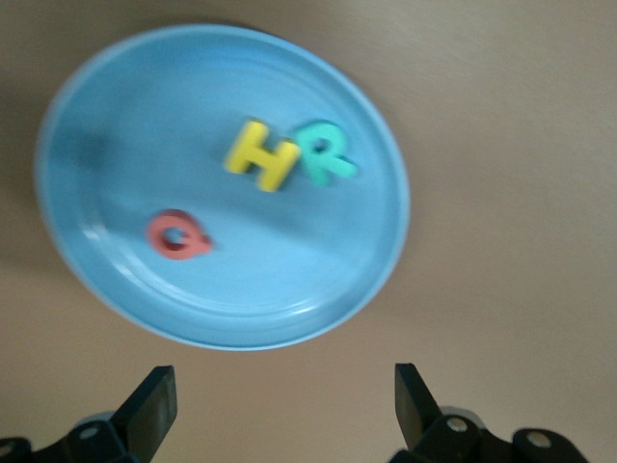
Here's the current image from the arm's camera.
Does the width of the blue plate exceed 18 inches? no
